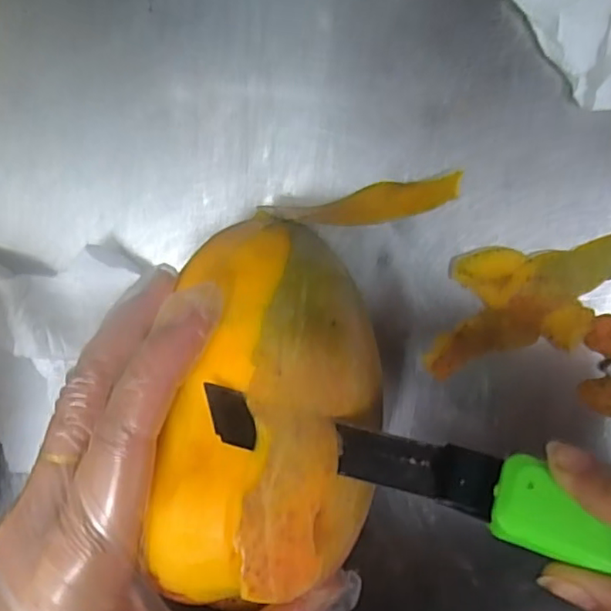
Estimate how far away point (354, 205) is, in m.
0.25
